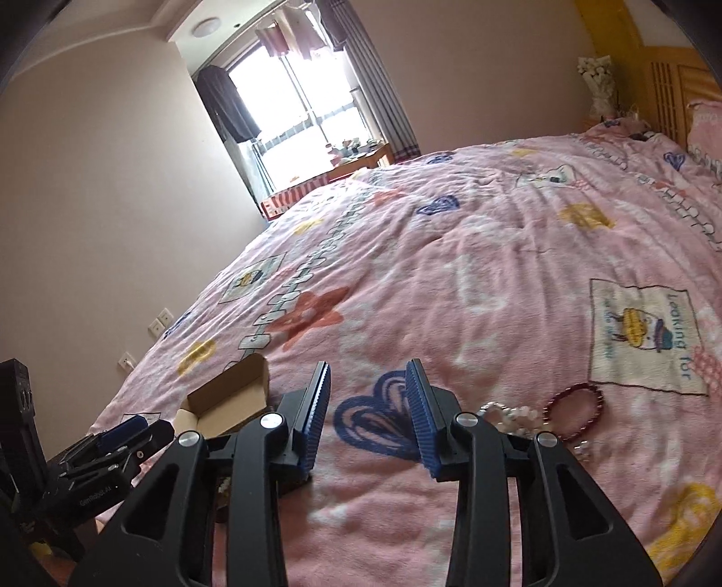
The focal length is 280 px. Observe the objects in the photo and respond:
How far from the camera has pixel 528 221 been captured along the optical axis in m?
0.47

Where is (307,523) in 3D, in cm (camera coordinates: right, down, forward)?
(-5.8, 23.2, 21.1)

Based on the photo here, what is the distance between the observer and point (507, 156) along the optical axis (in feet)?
2.72

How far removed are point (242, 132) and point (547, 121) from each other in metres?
2.49

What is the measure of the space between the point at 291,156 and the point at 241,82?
3.704 feet

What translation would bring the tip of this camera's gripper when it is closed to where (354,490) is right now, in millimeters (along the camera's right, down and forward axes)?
(-11, 160, 104)

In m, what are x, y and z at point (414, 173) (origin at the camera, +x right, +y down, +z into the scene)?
(0.200, -0.497, 1.023)

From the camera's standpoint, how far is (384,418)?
11.35 inches

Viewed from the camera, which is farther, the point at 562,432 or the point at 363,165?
the point at 363,165

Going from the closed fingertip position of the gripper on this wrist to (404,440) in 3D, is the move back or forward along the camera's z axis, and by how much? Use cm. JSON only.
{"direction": "forward", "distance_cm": 13.3}

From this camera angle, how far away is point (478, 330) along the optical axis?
327 mm

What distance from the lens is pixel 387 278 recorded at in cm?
50.8

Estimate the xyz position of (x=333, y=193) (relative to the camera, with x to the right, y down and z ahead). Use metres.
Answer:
(-0.145, -0.498, 1.252)

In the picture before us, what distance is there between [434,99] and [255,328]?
1.77m

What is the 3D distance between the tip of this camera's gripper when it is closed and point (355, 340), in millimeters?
272

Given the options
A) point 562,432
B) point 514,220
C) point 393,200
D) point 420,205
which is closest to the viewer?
point 562,432

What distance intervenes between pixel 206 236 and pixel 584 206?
206.3 centimetres

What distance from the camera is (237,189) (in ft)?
6.44

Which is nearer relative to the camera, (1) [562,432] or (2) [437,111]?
(1) [562,432]

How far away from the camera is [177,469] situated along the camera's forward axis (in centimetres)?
5.4

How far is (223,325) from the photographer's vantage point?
0.61 meters

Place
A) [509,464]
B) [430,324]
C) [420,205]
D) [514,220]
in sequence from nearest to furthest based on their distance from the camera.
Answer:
[509,464] < [430,324] < [514,220] < [420,205]

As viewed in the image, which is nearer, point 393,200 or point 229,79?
point 393,200

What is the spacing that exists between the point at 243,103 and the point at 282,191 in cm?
112.6

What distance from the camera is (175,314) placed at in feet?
4.82

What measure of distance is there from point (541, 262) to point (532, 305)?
4.22 inches

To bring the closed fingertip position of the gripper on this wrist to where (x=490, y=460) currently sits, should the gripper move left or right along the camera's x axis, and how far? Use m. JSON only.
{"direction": "right", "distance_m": 0.032}
